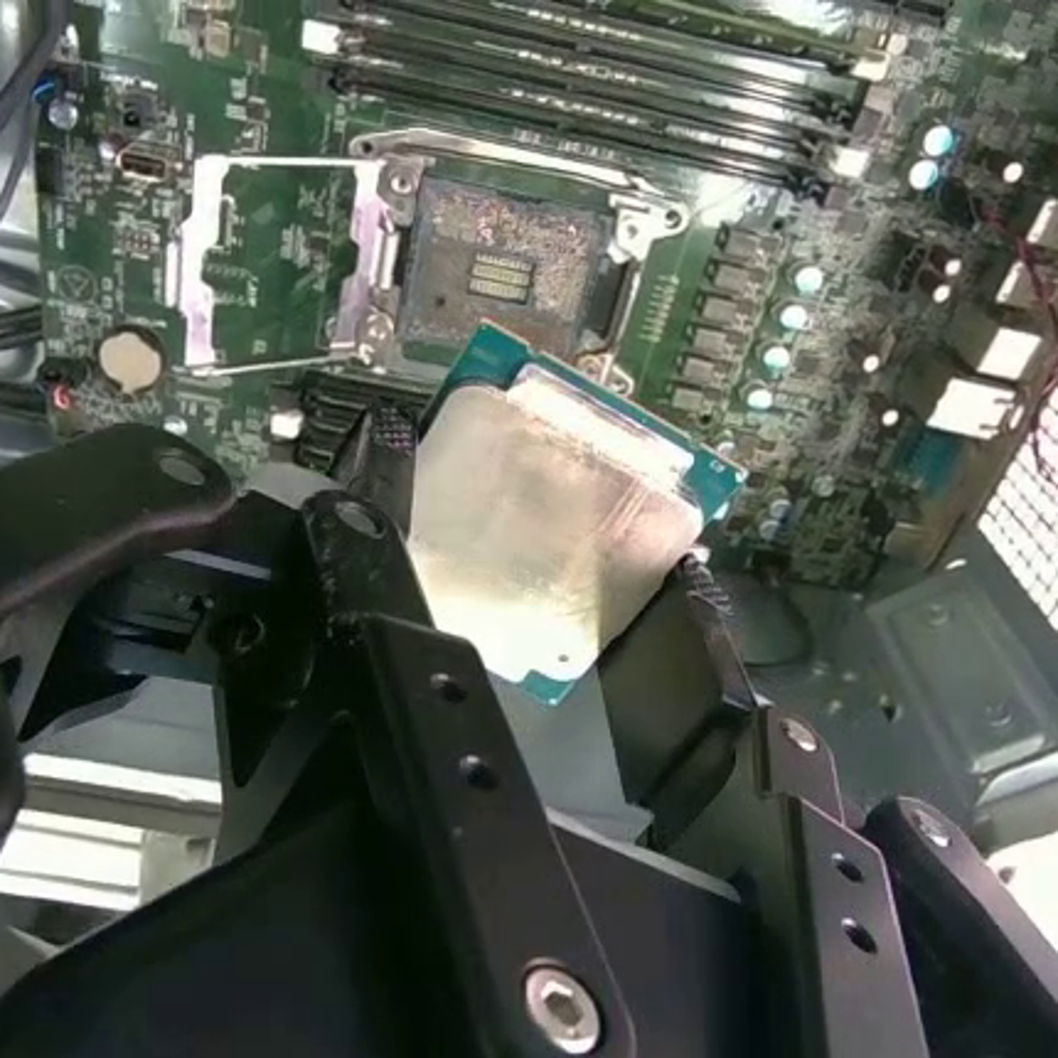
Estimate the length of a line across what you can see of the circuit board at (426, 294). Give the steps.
Physical span ≈ 29.7 cm
Edge pixels: (45, 294), (1007, 294)
Span in pixels = 1007 - 45 = 962 px
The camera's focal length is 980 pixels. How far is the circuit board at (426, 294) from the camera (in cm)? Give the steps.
Distance = focal length × physical span / span in pixels = 980 × 29.7 / 962 = 30.3 cm
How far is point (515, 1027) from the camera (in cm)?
5.9
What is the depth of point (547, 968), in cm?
6.4
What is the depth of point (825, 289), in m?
0.305
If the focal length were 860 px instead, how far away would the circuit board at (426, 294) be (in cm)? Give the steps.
Distance = focal length × physical span / span in pixels = 860 × 29.7 / 962 = 26.6 cm
